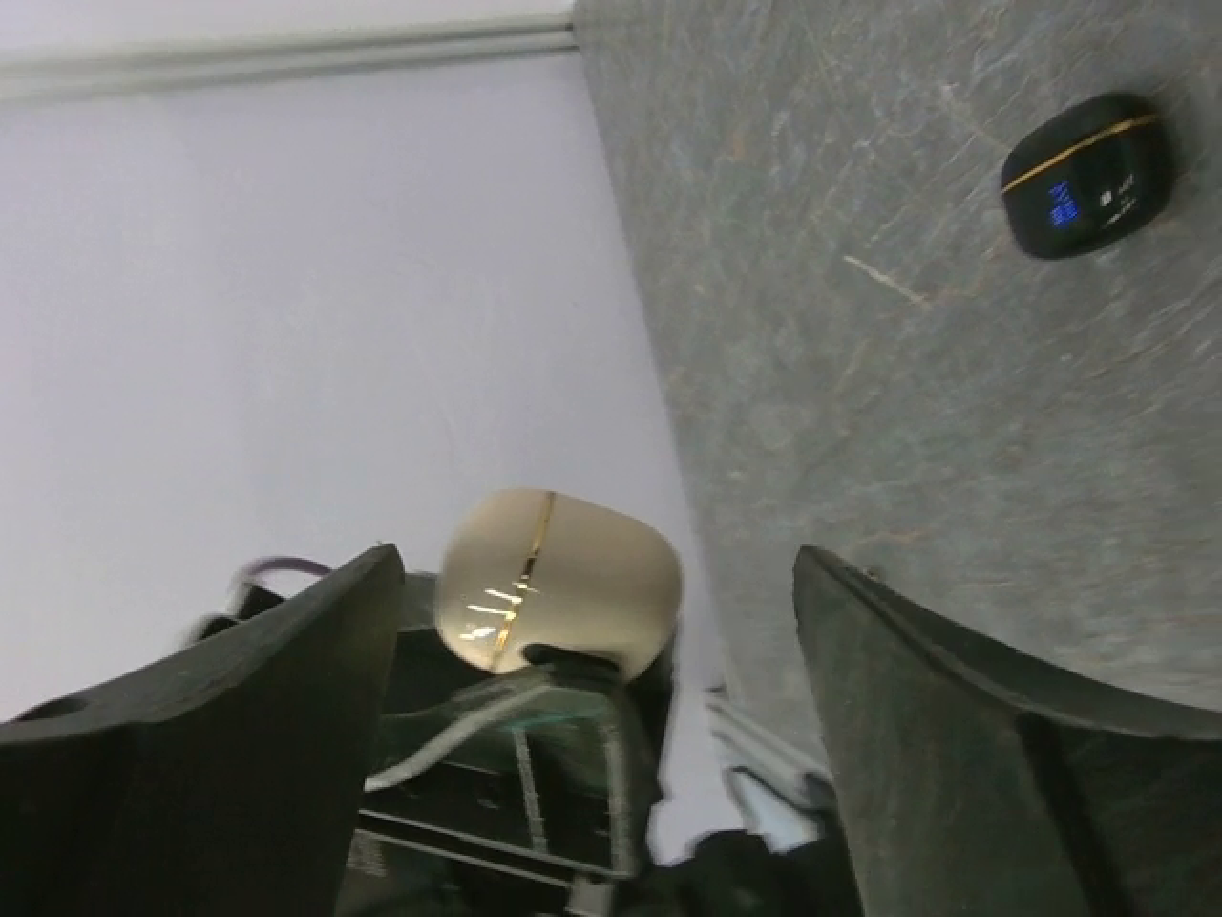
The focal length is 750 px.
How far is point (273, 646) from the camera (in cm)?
9.3
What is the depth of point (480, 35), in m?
0.77
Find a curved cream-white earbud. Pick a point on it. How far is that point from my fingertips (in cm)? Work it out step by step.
Where the fingertips would meet: at (597, 564), depth ≈ 14.9 cm
Curved cream-white earbud: at (548, 568), depth ≈ 13.2 cm
Forward = object depth - fingertip depth = 13.2 - 14.9 = -1.7 cm
Right of the fingertips ≈ -0.8 cm
Down from the fingertips ≈ -0.2 cm
Straight-line distance = sqrt(forward^2 + right^2 + down^2) = sqrt((-1.7)^2 + (-0.8)^2 + (-0.2)^2) = 1.9 cm
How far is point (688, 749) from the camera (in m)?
0.79
